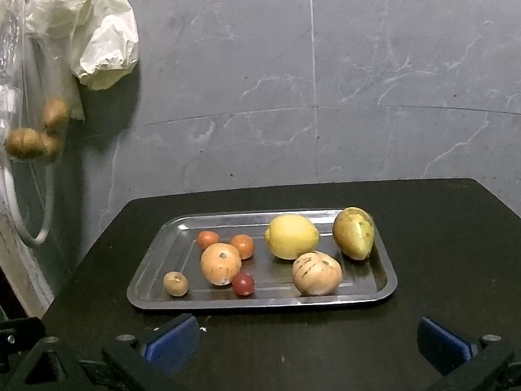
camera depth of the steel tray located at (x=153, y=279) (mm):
370
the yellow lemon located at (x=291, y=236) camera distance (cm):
37
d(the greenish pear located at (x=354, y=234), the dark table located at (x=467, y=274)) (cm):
14
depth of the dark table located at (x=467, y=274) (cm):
36
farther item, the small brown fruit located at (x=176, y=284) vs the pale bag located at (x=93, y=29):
pale bag
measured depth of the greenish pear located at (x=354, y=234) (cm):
37
